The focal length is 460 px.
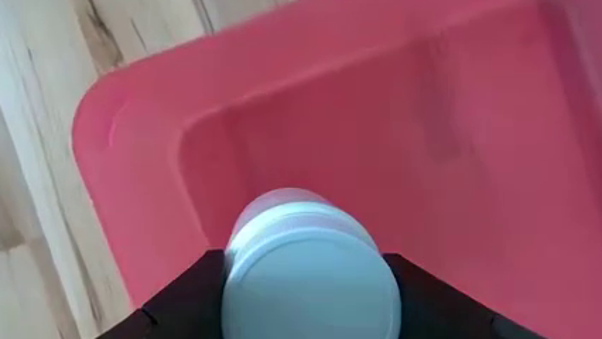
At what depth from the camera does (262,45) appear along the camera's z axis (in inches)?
5.97

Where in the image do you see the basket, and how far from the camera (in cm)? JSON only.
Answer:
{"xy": [549, 125], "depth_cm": 19.1}

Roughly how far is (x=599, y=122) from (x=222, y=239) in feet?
0.520

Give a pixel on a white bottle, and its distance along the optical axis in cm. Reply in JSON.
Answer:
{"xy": [311, 311], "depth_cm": 8.7}

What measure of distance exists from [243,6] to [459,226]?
0.413 ft

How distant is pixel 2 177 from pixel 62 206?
0.030 meters

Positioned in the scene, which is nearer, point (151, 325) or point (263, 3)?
point (151, 325)

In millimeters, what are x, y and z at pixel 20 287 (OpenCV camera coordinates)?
(-122, 51, 187)

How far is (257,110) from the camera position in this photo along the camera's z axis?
0.189 metres

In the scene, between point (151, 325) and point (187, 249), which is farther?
point (187, 249)

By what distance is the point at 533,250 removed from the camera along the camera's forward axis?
0.625 ft

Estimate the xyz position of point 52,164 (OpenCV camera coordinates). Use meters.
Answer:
(-0.105, -0.002, 0.187)

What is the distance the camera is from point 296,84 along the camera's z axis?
188 millimetres

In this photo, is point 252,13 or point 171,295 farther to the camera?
point 252,13

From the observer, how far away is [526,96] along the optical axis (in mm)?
191

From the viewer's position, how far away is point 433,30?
0.620 feet

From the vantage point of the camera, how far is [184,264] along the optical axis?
18.6 cm

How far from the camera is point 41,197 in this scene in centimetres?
18.7

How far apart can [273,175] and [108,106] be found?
0.079 metres
